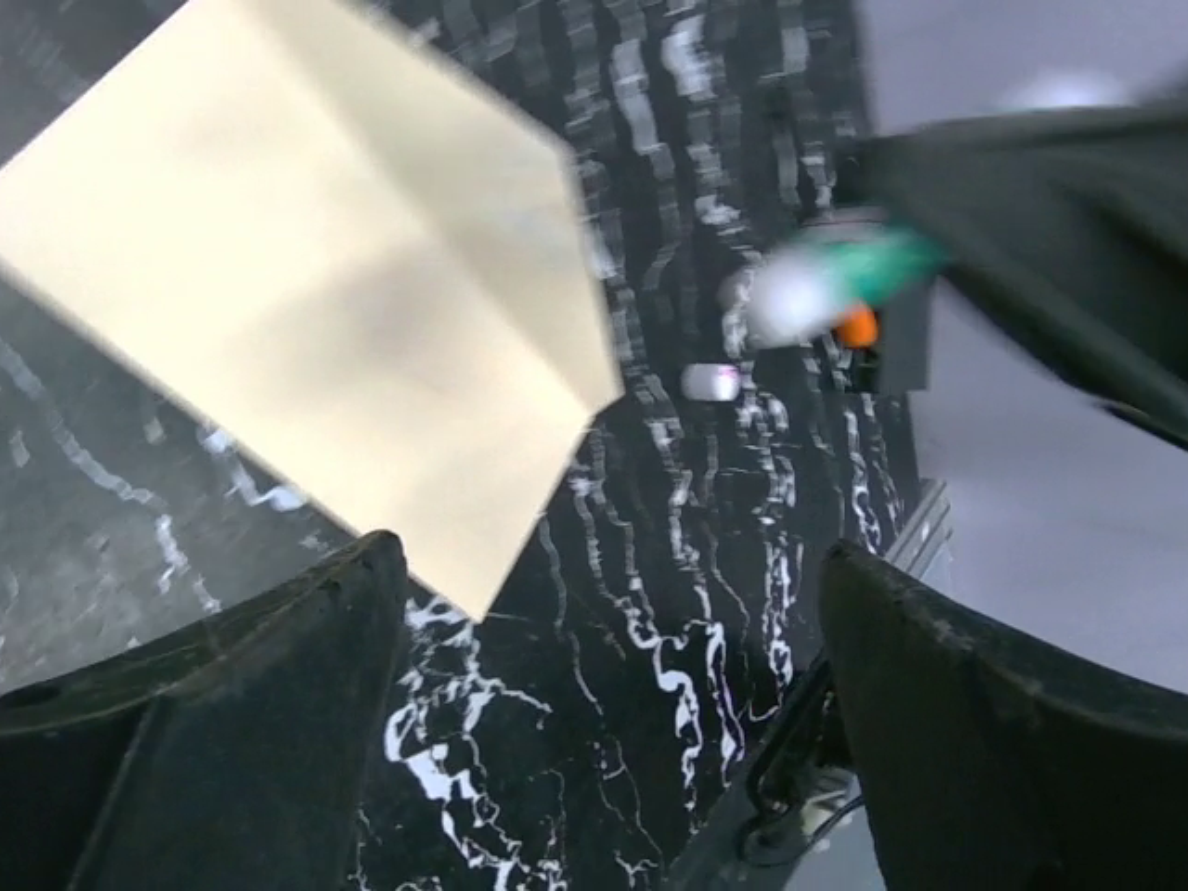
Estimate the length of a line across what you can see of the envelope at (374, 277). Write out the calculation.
Physical span: about 22.1 cm
Opposite edges: (104, 80), (584, 430)
Span in the image = sqrt((584 - 104)^2 + (430 - 80)^2) = 594 px
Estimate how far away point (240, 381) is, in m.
0.253
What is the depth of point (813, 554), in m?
0.583
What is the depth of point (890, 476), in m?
0.685
